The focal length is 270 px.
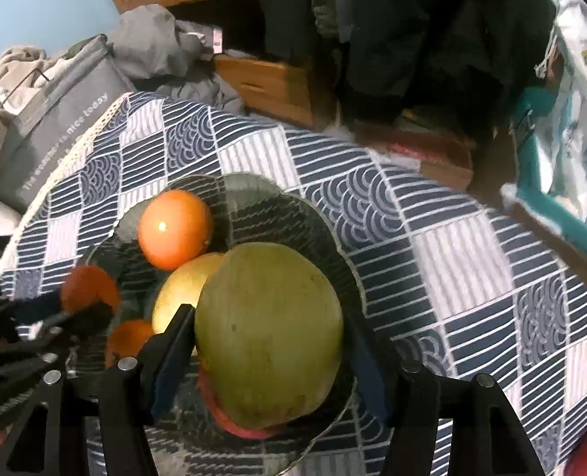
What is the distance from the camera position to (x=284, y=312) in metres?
0.09

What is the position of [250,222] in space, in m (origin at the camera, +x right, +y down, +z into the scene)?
(-0.037, -0.014, 0.239)

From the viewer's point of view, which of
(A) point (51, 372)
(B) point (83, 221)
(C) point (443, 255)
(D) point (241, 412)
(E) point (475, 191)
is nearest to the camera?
(A) point (51, 372)

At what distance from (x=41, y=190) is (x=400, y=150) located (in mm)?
726

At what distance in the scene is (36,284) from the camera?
25.0 cm

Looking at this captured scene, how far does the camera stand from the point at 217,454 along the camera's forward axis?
16.1 centimetres

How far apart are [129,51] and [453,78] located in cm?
68.4

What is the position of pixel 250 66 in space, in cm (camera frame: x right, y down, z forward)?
(-10.4, -46.5, 62.8)

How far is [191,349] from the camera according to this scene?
10.1 centimetres

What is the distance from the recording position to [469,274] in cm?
17.6

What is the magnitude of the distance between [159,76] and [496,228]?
753mm

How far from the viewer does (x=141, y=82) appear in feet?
1.78

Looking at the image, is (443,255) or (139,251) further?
(139,251)

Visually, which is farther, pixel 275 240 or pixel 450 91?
pixel 450 91

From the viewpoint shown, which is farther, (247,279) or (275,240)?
(275,240)

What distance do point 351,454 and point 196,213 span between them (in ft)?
0.68

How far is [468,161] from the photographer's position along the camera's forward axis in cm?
47.5

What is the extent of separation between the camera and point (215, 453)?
16.2cm

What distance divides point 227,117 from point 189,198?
0.13 metres

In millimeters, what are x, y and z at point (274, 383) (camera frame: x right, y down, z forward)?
(-6, 52, 89)

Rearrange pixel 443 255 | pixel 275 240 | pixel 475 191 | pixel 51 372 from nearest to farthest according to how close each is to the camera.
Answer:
pixel 51 372
pixel 443 255
pixel 275 240
pixel 475 191

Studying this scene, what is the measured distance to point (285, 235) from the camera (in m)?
0.23

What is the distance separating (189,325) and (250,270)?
35 millimetres
